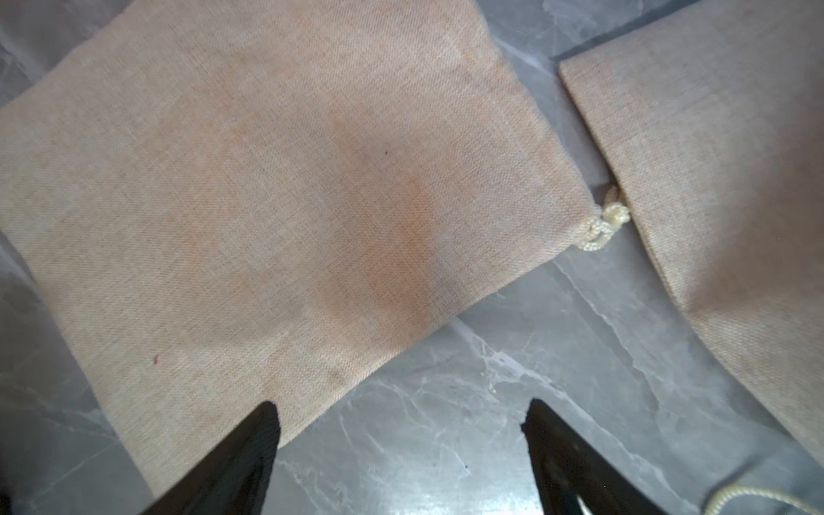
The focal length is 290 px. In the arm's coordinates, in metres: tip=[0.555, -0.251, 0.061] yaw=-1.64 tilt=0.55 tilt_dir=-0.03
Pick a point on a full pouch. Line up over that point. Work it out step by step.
Full pouch: pixel (722, 156)
Spot straight below the gripper: (405, 373)
Gap right in the image ≈ 0.126 m
Gap up in the image ≈ 0.086 m
Image right, in the arm's axes = (cos(yaw), sin(yaw)) = (cos(-1.64), sin(-1.64)) = (-0.069, -0.998)
Image up, in the arm's axes = (-sin(yaw), cos(yaw)) = (0.998, -0.069)
Move = gap right × image right + gap up × image up = 0.126 × (-0.069, -0.998) + 0.086 × (0.998, -0.069) = (0.077, -0.132) m
Goal = tip + move = (0.555, -0.251) + (0.077, -0.132) = (0.632, -0.383) m
Length of the move = √(0.077² + (-0.132)²) = 0.153 m
Already lined up (within 0.02 m)? 0.153 ≥ 0.02, so no
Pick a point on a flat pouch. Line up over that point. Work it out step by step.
Flat pouch: pixel (276, 201)
Spot straight below the gripper: (405, 373)
Gap right in the image ≈ -0.061 m
Gap up in the image ≈ 0.077 m
Image right, in the arm's axes = (cos(yaw), sin(yaw)) = (cos(-1.64), sin(-1.64)) = (-0.069, -0.998)
Image up, in the arm's axes = (-sin(yaw), cos(yaw)) = (0.998, -0.069)
Move = gap right × image right + gap up × image up = -0.061 × (-0.069, -0.998) + 0.077 × (0.998, -0.069) = (0.081, 0.056) m
Goal = tip + move = (0.555, -0.251) + (0.081, 0.056) = (0.636, -0.195) m
Length of the move = √(0.081² + 0.056²) = 0.098 m
Already lined up (within 0.02 m)? 0.098 ≥ 0.02, so no
